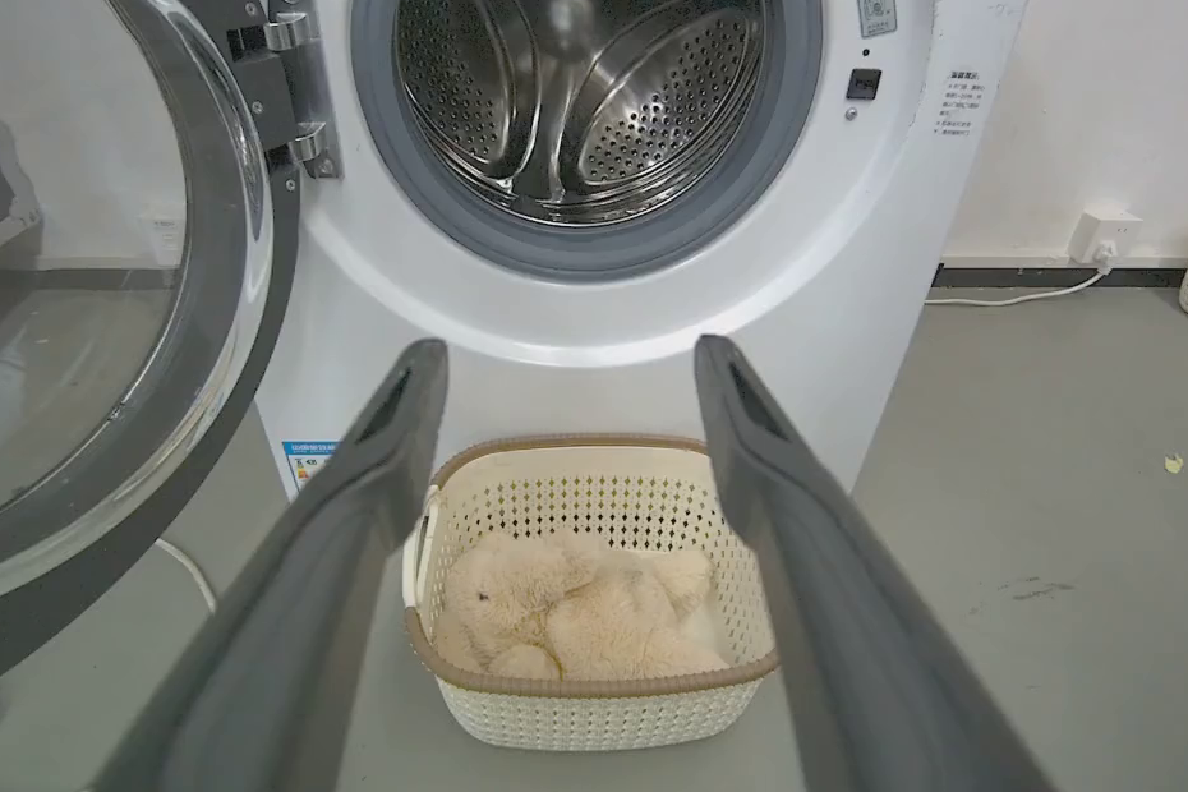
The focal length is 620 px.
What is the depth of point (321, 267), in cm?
50.6
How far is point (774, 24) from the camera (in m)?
0.44
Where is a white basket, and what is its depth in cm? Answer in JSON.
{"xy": [622, 487], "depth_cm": 62.8}
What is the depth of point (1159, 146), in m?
1.04
